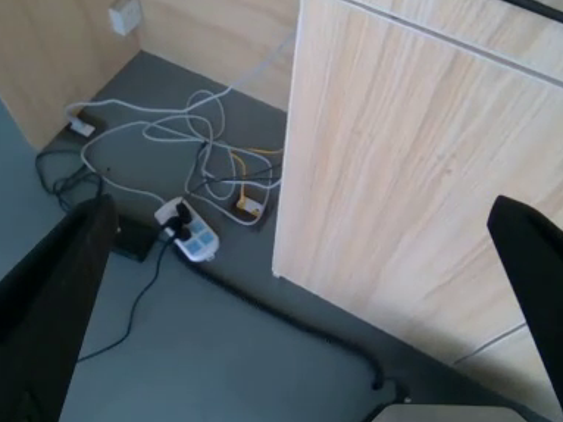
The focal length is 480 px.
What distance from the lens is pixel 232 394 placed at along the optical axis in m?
0.96

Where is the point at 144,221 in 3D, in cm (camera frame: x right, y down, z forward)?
(-31.0, 2.5, 111.4)

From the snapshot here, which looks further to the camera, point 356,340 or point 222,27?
point 222,27

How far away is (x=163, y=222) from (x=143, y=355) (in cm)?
28.9

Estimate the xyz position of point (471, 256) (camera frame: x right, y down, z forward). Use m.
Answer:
(0.259, 0.063, 0.668)

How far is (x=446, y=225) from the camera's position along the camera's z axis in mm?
641

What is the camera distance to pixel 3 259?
3.464ft

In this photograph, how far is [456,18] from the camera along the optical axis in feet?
1.40

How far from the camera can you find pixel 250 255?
1.10 meters

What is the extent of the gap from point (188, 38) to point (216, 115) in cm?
19.8

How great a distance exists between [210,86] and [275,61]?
229 millimetres

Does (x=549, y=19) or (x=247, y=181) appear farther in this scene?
(x=247, y=181)

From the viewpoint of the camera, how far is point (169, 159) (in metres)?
1.19

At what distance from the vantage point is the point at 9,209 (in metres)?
1.11

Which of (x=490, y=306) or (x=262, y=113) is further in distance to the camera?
(x=262, y=113)

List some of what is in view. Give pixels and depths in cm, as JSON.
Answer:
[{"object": "power strip", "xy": [193, 233], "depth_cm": 108.6}]

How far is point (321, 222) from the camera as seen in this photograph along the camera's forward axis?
782mm

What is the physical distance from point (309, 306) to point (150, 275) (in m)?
0.35
